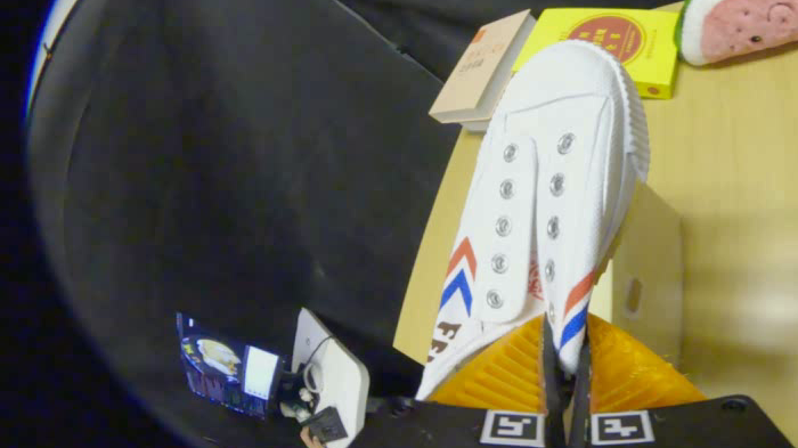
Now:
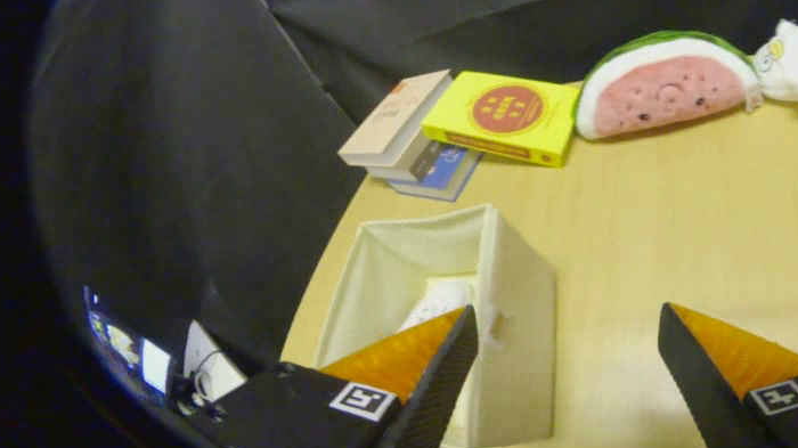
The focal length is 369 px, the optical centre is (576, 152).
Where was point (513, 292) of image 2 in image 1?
[641, 251]
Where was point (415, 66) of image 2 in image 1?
[492, 12]
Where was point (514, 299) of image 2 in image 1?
[644, 259]
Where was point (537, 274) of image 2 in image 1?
[662, 222]
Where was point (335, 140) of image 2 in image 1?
[424, 101]
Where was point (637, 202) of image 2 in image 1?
[761, 134]
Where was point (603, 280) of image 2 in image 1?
[734, 224]
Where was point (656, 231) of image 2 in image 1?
[784, 167]
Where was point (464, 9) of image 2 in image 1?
out of view
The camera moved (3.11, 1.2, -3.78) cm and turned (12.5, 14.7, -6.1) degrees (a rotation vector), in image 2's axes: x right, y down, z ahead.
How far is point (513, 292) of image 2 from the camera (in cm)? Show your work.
In image 1: (641, 251)
Lens distortion: too large to triangulate
Depth ≈ 31.7 cm
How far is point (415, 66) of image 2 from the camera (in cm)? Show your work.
In image 1: (492, 12)
Lens distortion: too large to triangulate
Depth ≈ 92.5 cm
